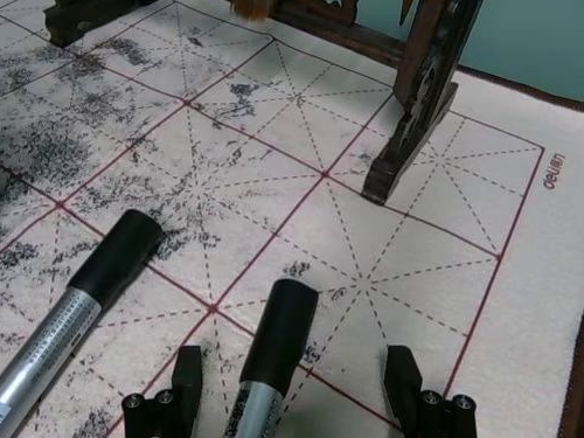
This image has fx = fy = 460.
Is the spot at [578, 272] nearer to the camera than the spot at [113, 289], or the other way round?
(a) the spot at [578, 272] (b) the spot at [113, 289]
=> b
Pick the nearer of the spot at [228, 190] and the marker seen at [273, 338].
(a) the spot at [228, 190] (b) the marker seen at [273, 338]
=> b
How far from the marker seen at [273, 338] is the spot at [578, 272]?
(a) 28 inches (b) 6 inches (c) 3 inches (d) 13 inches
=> b
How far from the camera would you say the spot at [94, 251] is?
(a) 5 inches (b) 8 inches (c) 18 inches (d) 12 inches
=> b
